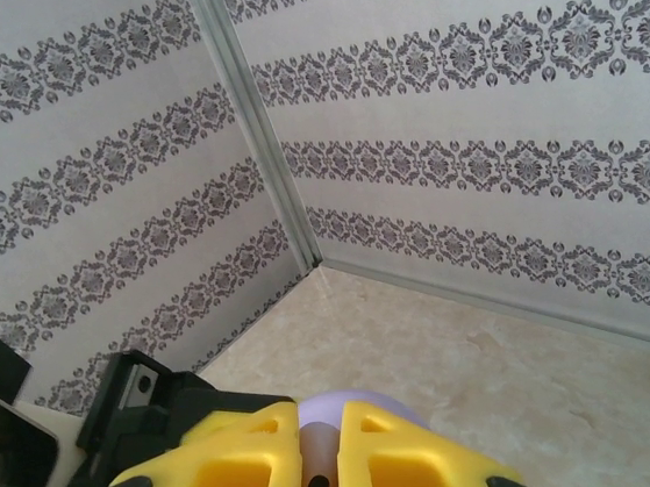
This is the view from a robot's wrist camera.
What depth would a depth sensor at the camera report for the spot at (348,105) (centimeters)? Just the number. 66.4
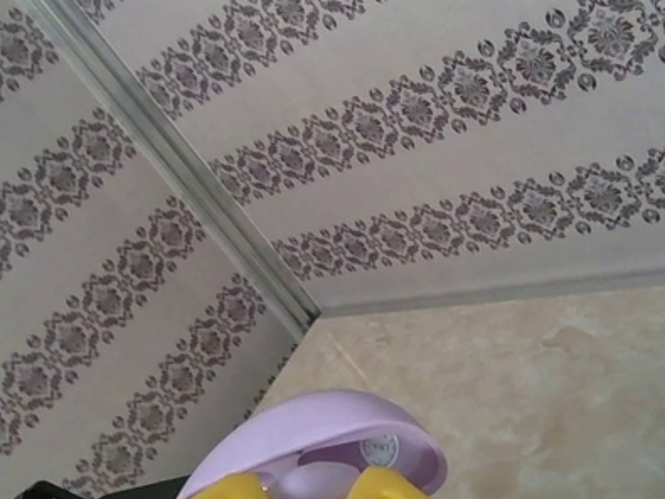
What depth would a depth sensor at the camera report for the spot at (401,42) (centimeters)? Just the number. 57.2
